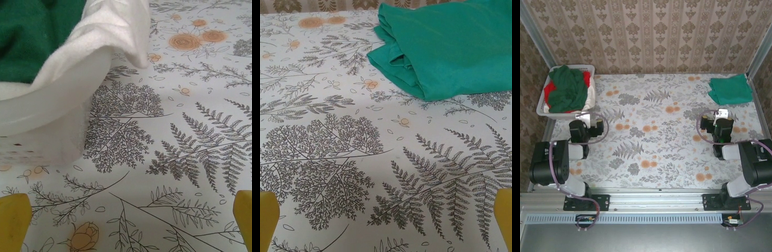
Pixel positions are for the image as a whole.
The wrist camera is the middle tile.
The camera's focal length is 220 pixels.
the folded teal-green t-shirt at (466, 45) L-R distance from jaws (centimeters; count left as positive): -10
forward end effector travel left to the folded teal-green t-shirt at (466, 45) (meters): 0.21
